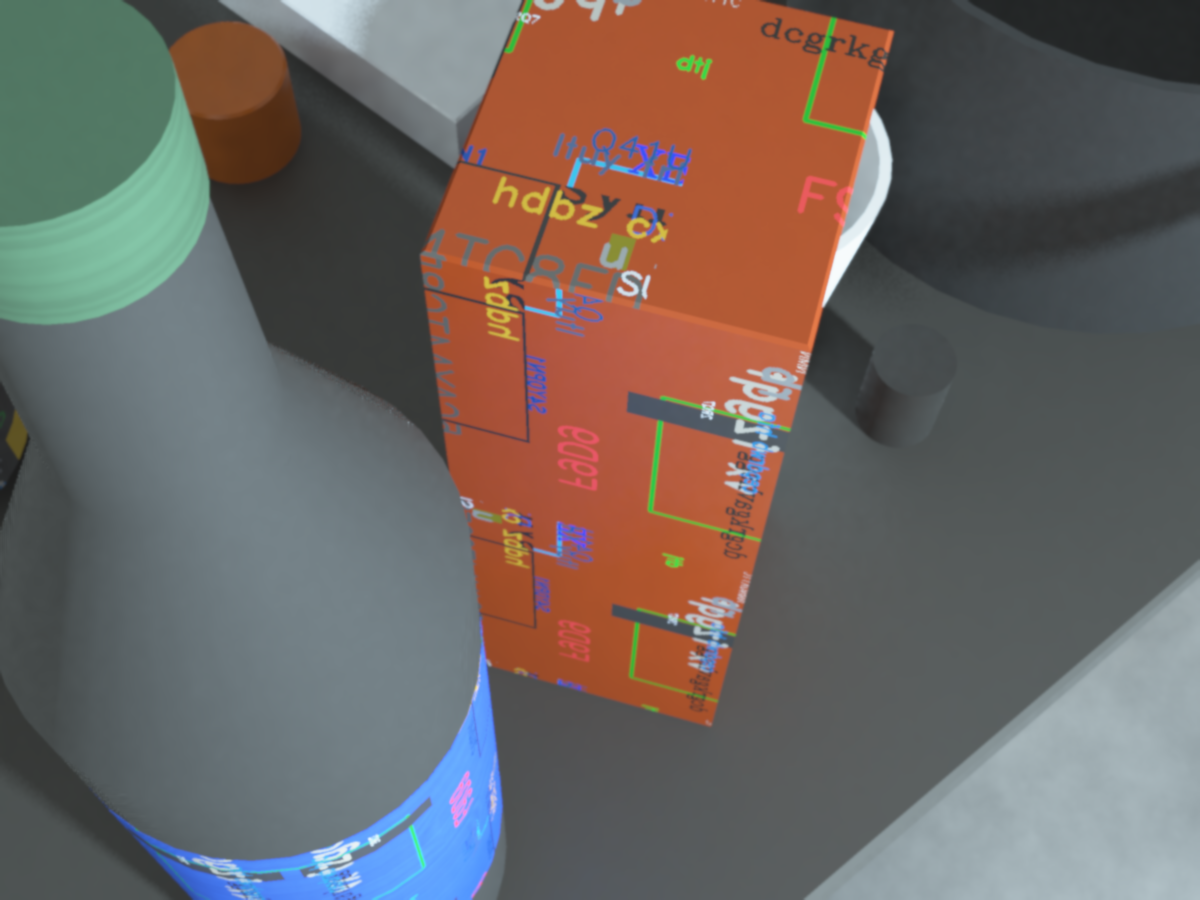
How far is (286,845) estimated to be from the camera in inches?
10.55

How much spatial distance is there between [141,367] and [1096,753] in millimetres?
1118

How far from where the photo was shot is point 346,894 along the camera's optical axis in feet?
1.008

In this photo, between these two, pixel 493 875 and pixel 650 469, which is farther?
pixel 493 875

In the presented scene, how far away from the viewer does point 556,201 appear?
277mm

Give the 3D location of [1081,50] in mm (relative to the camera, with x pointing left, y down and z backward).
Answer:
(-161, -134, -548)

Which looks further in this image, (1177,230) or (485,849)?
(1177,230)

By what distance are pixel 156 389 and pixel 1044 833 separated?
3.557 feet

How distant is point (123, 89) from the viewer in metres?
0.158

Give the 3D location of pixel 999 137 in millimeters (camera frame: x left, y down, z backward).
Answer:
(-107, -83, -437)

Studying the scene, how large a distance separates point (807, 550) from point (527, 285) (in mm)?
215

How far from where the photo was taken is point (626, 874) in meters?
0.424

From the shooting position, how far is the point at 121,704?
230mm

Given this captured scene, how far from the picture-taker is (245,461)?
0.206 meters

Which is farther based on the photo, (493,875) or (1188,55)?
(1188,55)

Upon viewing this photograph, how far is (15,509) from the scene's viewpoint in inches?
9.08

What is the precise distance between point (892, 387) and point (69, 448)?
0.987ft

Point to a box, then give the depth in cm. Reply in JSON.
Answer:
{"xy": [638, 321], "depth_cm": 27.1}
